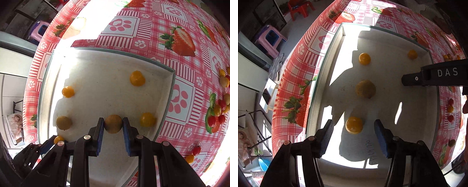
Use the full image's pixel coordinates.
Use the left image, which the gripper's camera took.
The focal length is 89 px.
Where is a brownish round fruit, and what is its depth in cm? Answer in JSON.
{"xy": [113, 123], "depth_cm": 10.9}
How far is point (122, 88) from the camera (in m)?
0.130
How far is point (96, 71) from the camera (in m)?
0.140
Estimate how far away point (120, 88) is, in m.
0.130
